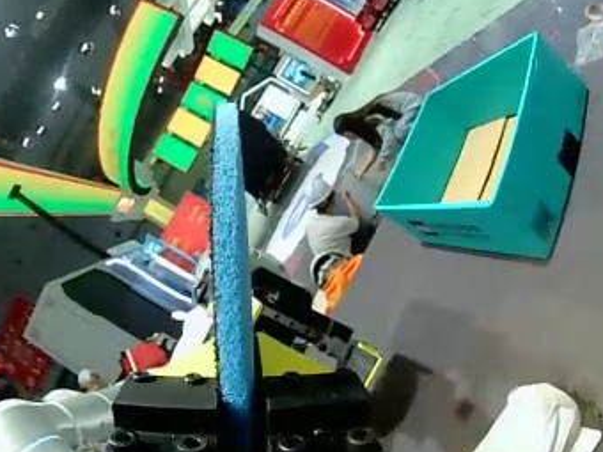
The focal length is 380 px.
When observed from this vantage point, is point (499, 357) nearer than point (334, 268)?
Yes

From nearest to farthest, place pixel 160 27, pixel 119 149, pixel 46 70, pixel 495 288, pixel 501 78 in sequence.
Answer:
pixel 495 288 → pixel 501 78 → pixel 46 70 → pixel 160 27 → pixel 119 149

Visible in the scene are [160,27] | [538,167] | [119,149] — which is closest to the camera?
[538,167]

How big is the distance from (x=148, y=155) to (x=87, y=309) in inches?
171.82

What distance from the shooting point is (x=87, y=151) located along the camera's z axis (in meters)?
7.370

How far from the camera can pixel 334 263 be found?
1.654 metres

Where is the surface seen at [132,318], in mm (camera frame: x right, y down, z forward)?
(-2428, 1391, 4998)

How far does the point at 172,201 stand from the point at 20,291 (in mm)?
3982

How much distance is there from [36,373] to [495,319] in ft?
26.005

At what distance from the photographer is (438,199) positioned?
0.791 metres

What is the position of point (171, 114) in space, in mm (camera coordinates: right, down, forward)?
(-2849, -2479, 7717)

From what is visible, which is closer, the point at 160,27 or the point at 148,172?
the point at 160,27

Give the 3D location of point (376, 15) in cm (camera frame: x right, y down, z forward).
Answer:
(174.2, -437.9, 697.0)

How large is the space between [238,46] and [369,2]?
307.5cm

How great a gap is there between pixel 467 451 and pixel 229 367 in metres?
0.448

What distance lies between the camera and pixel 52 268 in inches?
255.49

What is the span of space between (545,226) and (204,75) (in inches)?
324.55

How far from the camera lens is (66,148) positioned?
6.926 meters

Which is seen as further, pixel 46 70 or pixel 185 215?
pixel 185 215

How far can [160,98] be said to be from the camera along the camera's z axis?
7.750 meters

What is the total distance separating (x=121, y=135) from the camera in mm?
7156

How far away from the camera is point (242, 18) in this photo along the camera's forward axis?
781.0 centimetres

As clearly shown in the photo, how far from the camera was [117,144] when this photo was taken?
7197 mm
